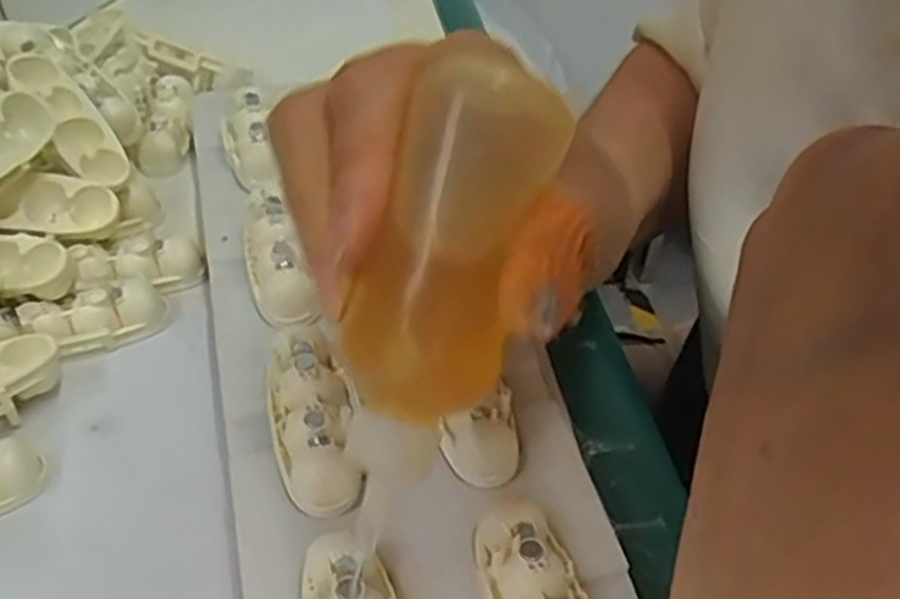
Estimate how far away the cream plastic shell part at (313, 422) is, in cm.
24.2
